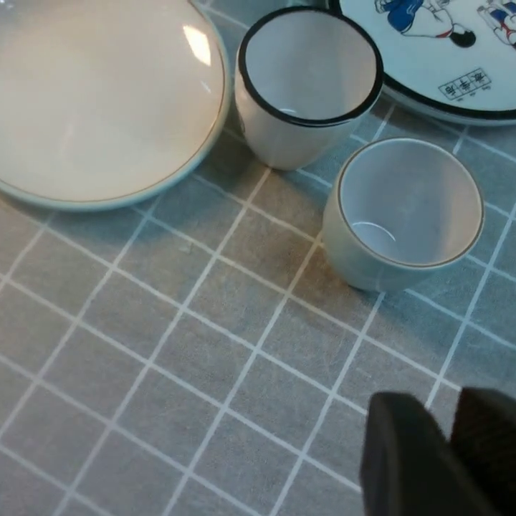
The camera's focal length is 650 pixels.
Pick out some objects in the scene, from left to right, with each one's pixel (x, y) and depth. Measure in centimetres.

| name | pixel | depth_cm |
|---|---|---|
| white ceramic cup | [305, 77] | 37.6 |
| white ceramic cup | [400, 212] | 38.5 |

